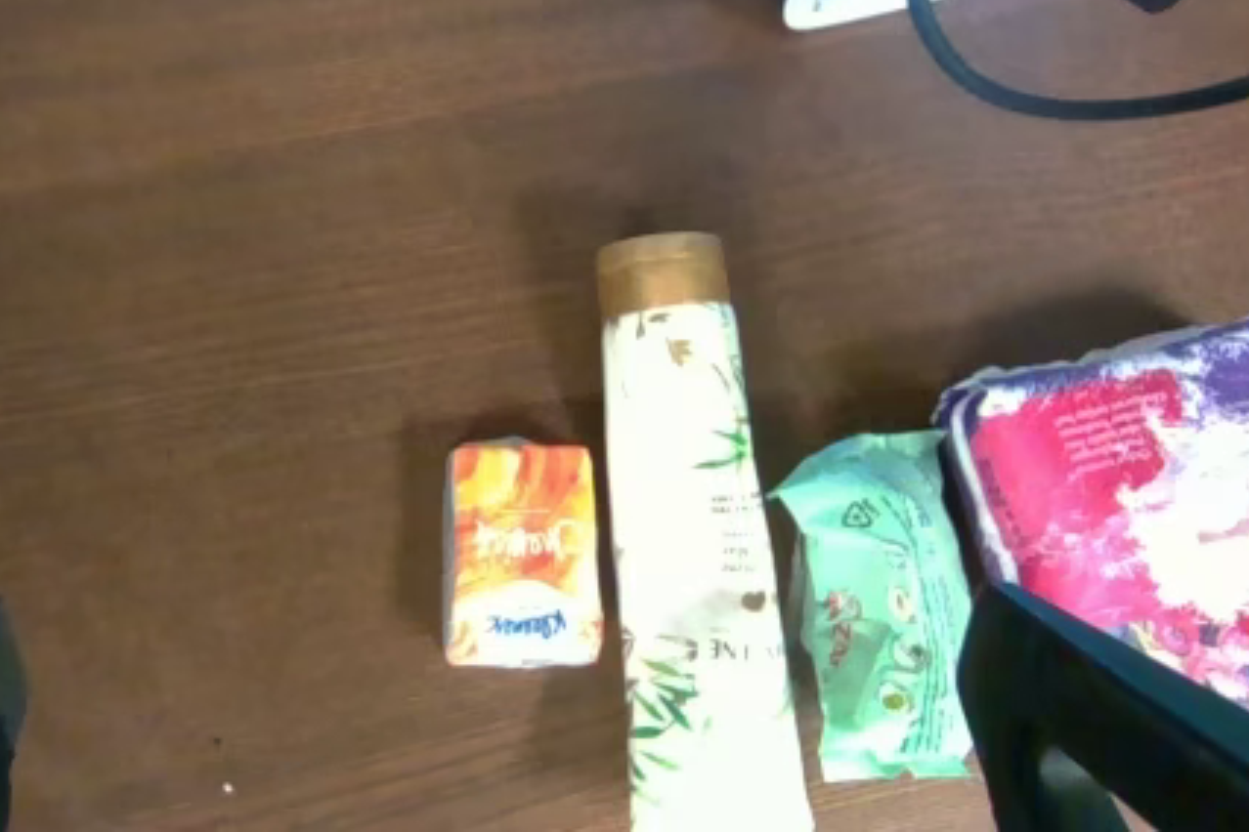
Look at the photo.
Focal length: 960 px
To pick up the small orange packet located at (x=526, y=613), how wide is it across? (Unit: m) Answer: The small orange packet located at (x=526, y=613) has a width of 0.053 m.
What is the true 3D distance from the small orange packet located at (x=526, y=613) to the teal packet located at (x=883, y=596)? (Unit: m) Answer: From the small orange packet located at (x=526, y=613) to the teal packet located at (x=883, y=596) it is 0.120 m.
